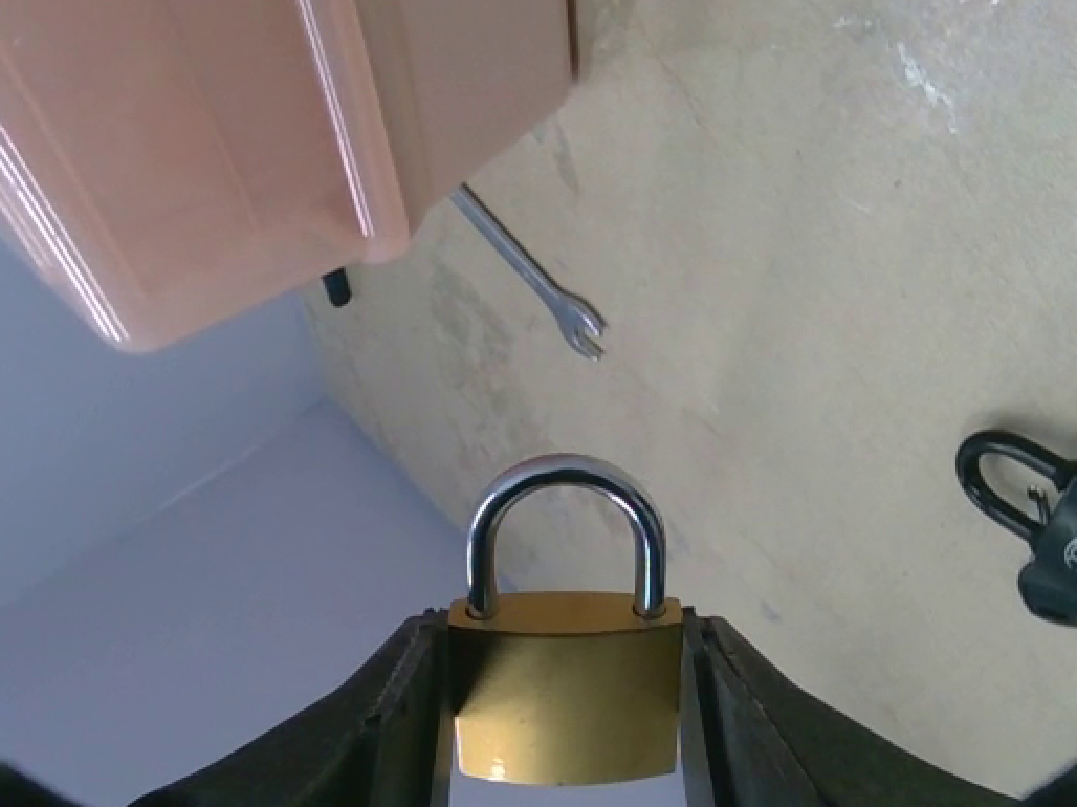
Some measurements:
<question>Check whether the width of the brass padlock at x=564, y=657 is under 2 centimeters. True or false?</question>
<answer>false</answer>
<question>Of the steel shackle at x=552, y=470 and the silver wrench at x=577, y=317, which has the smaller depth?</question>
<answer>the steel shackle</answer>
